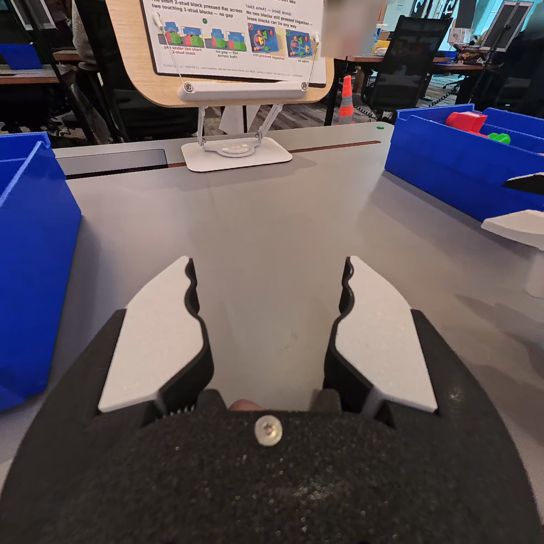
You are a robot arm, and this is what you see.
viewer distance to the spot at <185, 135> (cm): 152
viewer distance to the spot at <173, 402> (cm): 6
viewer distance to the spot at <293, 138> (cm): 61
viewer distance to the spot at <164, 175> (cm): 43
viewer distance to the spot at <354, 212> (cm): 36
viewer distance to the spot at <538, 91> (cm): 146
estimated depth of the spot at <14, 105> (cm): 169
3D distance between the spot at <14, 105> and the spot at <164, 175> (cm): 237
